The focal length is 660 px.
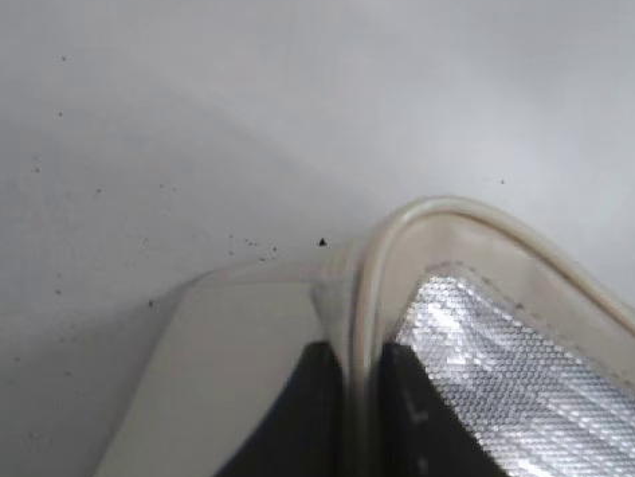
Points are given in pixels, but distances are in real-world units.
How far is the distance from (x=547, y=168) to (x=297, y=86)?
12.7 cm

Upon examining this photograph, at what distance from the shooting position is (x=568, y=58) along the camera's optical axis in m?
0.322

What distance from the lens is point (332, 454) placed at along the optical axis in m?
0.093

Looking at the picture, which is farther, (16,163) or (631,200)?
(631,200)

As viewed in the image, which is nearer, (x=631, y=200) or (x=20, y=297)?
(x=20, y=297)

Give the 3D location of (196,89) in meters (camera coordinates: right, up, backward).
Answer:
(-0.046, 0.057, -0.253)

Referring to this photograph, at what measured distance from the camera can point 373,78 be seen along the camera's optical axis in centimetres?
28.2

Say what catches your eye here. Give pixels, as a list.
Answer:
- bag (363,319)

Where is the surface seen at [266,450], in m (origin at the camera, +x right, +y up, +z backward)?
(-0.006, -0.026, -0.084)

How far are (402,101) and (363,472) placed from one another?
0.684 feet

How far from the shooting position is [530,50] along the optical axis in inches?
12.37

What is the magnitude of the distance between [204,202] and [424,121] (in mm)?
105

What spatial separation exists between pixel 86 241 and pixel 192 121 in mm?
58

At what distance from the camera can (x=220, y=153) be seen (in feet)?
0.835

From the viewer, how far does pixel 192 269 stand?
0.246m

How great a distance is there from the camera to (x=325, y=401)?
9.6cm

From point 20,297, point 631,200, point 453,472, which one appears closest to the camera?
point 453,472

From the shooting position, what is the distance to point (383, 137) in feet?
0.920
